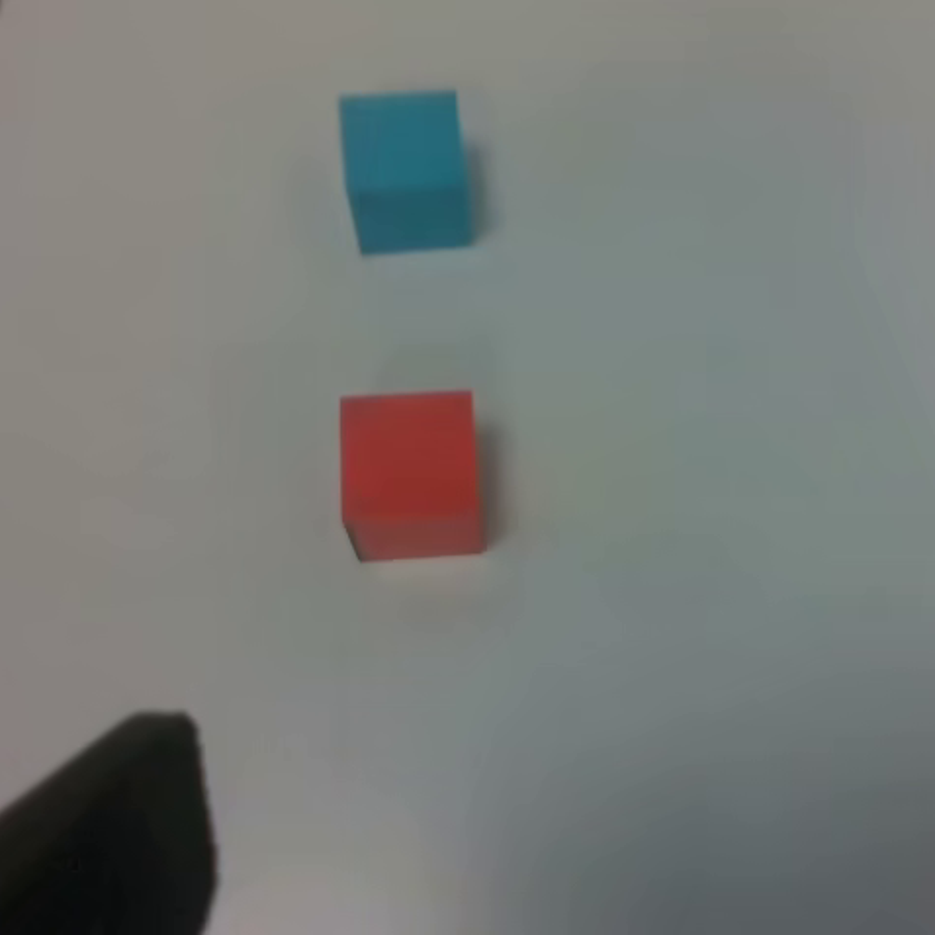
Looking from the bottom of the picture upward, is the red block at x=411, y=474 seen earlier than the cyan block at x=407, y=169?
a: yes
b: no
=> a: yes
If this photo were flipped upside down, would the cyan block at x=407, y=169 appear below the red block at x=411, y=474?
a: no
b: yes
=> b: yes
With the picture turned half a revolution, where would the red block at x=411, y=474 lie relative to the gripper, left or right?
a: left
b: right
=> b: right
